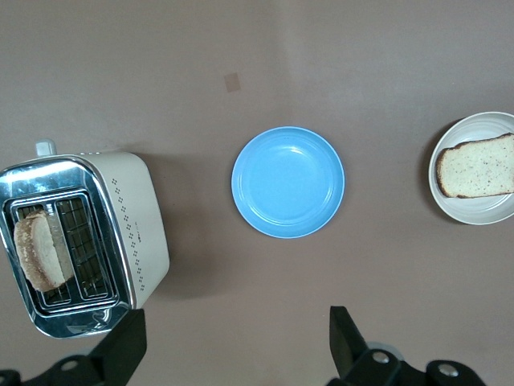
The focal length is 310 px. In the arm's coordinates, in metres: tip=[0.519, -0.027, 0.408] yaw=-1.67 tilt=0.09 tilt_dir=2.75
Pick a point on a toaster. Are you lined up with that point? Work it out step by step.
Toaster: pixel (97, 197)
Spot straight below the gripper: (259, 190)
Offset right in the image ≈ -0.204 m
Offset up in the image ≈ 0.023 m (as if seen from straight overhead; perspective puts the point's pixel below the landing spot)
Image right, in the arm's axes = (cos(yaw), sin(yaw)) = (cos(-1.67), sin(-1.67)) = (-0.099, -0.995)
Image up, in the arm's axes = (-sin(yaw), cos(yaw)) = (0.995, -0.099)
Move = offset right × image right + offset up × image up = -0.204 × (-0.099, -0.995) + 0.023 × (0.995, -0.099) = (0.043, 0.201) m
Target = tip + move = (0.519, -0.027) + (0.043, 0.201) = (0.562, 0.174) m
Distance to move = √(0.043² + 0.201²) = 0.206 m
Lined up (within 0.02 m)? 0.206 ≥ 0.02, so no
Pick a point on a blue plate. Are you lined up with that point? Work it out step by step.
Blue plate: pixel (287, 174)
Spot straight below the gripper: (259, 190)
Offset right in the image ≈ 0.051 m
Offset up in the image ≈ 0.027 m
Image right, in the arm's axes = (cos(yaw), sin(yaw)) = (cos(-1.67), sin(-1.67)) = (-0.099, -0.995)
Image up, in the arm's axes = (-sin(yaw), cos(yaw)) = (0.995, -0.099)
Move = offset right × image right + offset up × image up = 0.051 × (-0.099, -0.995) + 0.027 × (0.995, -0.099) = (0.022, -0.053) m
Target = tip + move = (0.519, -0.027) + (0.022, -0.053) = (0.541, -0.080) m
Distance to move = √(0.022² + (-0.053)²) = 0.057 m
Lined up (within 0.02 m)? 0.057 ≥ 0.02, so no
